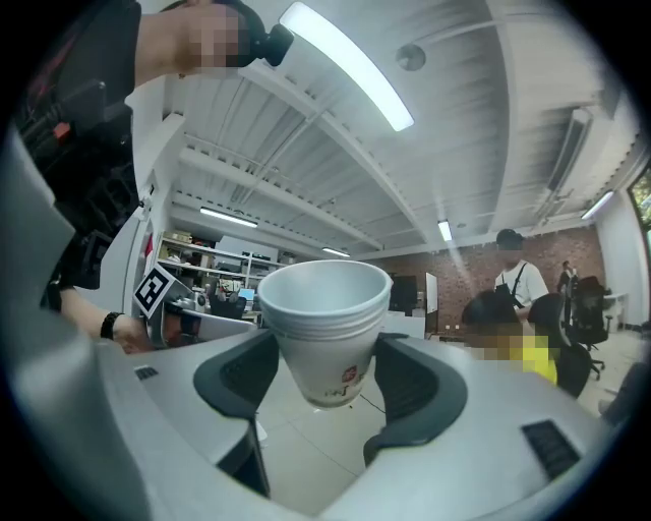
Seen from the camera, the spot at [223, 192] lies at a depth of 2.58 meters.
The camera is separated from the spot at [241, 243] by 4.25 meters.
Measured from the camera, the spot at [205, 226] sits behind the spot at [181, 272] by 0.44 meters.
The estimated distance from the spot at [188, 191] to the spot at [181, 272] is 1.76 meters.
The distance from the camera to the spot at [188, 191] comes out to 2.43 meters.
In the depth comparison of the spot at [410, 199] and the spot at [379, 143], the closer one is the spot at [379, 143].
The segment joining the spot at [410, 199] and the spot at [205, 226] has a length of 4.49 meters.
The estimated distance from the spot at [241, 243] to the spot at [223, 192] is 1.94 meters.
